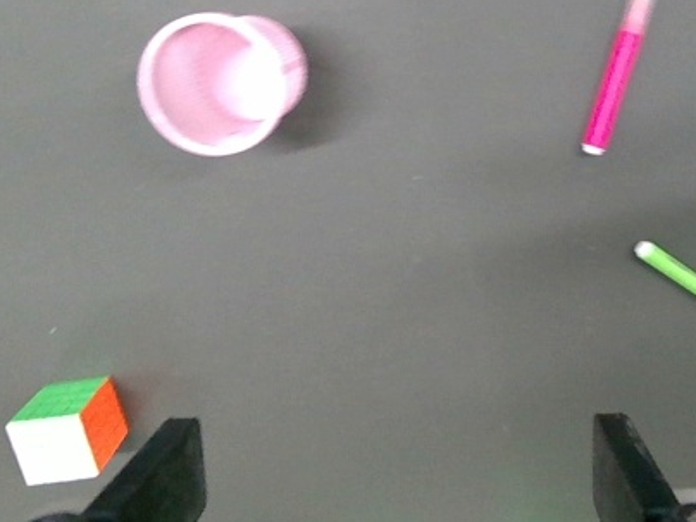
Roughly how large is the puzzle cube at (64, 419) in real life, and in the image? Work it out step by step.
True size ≈ 8.8 cm
Endpoints: (56, 383), (80, 480)
Size in the image = √((80 - 56)² + (480 - 383)²) = 100 px
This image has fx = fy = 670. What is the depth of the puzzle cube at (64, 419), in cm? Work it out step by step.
Distance = focal length · true size / size in the image = 670 · 8.8 / 100 = 59.0 cm
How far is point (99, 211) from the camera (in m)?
0.545
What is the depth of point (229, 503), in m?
0.633
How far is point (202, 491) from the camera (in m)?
0.155
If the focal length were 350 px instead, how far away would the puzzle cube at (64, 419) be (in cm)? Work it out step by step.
Distance = focal length · true size / size in the image = 350 · 8.8 / 100 = 30.8 cm
